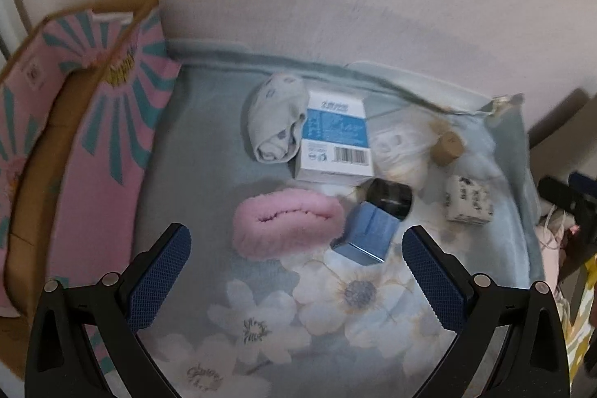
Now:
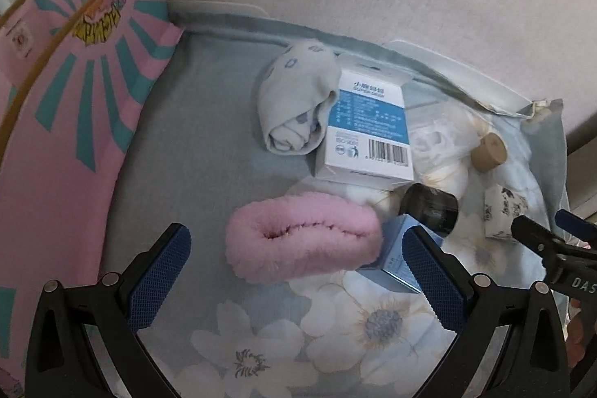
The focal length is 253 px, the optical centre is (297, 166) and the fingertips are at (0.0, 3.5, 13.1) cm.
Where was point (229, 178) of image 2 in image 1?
[229, 184]
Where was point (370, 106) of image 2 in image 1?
[336, 120]
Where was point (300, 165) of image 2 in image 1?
[283, 170]
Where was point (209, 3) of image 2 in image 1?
[202, 40]
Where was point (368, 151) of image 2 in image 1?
[334, 156]
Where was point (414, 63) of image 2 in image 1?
[375, 78]
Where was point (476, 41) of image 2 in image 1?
[430, 53]
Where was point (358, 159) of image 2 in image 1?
[327, 163]
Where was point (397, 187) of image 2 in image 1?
[362, 182]
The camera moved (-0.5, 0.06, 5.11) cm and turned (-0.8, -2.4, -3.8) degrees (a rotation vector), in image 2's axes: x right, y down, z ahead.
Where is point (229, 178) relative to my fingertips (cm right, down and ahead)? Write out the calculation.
Match in image 1: (229, 184)
Lens distortion: small
With the camera's turn undone = (229, 184) rotated by (0.8, 2.4, 3.8) degrees = (239, 176)
Shift in x = 239 − 229 = 10 px
Pixels from centre = 239 − 297 = -58 px
Depth = (focal length × move right − pixels from centre × move ahead) ÷ shift = (253 × (-0.5) − (-58) × 5.11) ÷ 10 = (-126.5 − (-296.38)) ÷ 10 = 169.88 ÷ 10 = 17.0 cm
Right of the camera = (x − centre x) × depth ÷ focal length = (229 − 297) × 17.0 ÷ 253 = -4.6 cm
Down from the camera = (y − centre y) × depth ÷ focal length = (178 − 166) × 17.0 ÷ 253 = 0.8 cm
From the fingertips = (right, down, depth) − fingertips = (-4.6, 0.8, 17.0) − (0.0, 3.5, 13.1) = (-4.6, -2.7, 3.9) cm
Is that point where the fingertips would close? no
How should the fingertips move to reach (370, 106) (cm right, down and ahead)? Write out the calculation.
Match in image 1: (336, 120)
Lens distortion: too large to triangulate
Depth ≈ 20.1 cm
Right of the camera ≈ 6.1 cm
Down from the camera ≈ -5.1 cm
From the fingertips = (right, down, depth) − fingertips = (6.1, -5.1, 20.1) − (0.0, 3.5, 13.1) = (6.1, -8.6, 7.0) cm
Is that point where the fingertips would close? no
